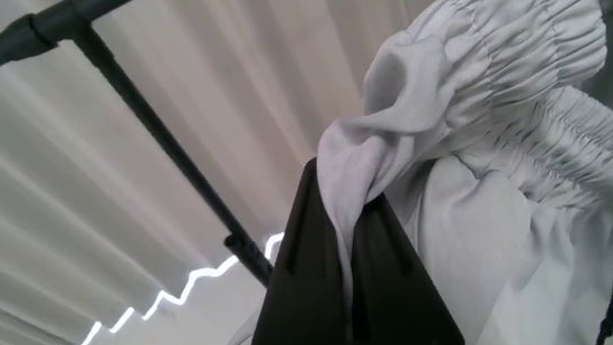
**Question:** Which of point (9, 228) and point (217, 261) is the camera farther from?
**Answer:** point (217, 261)

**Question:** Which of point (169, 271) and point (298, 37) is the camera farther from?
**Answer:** point (169, 271)

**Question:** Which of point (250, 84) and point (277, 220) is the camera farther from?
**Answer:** point (277, 220)

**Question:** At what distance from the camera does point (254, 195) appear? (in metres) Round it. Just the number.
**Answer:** 1.4

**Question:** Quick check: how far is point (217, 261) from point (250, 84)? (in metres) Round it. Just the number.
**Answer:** 0.8

